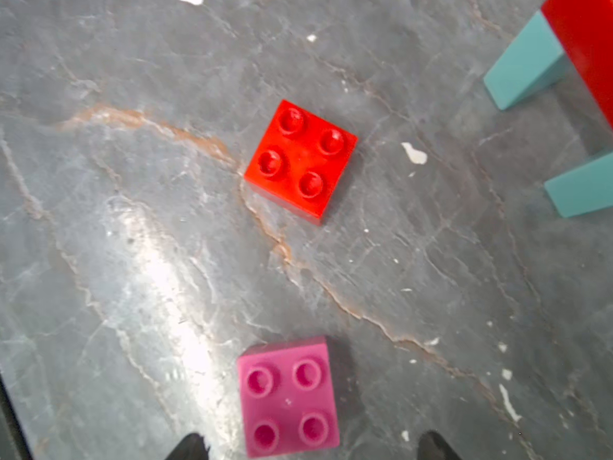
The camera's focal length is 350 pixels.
the pink brick at (286, 382)_width: 31 millimetres.
